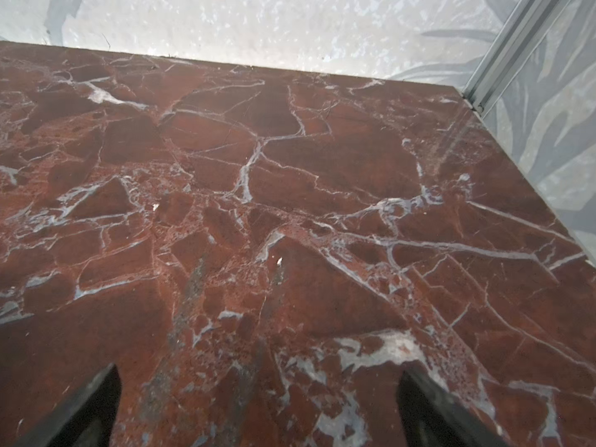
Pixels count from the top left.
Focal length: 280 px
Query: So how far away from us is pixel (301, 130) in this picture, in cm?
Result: 29.7 cm.
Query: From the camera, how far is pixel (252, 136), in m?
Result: 0.276 m.
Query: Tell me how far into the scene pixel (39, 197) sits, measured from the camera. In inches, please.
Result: 7.3 in.
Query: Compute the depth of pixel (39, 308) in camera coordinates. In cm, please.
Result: 14.4 cm.
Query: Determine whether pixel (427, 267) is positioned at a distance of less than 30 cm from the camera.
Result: Yes.
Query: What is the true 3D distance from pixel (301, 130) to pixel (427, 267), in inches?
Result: 6.6 in.
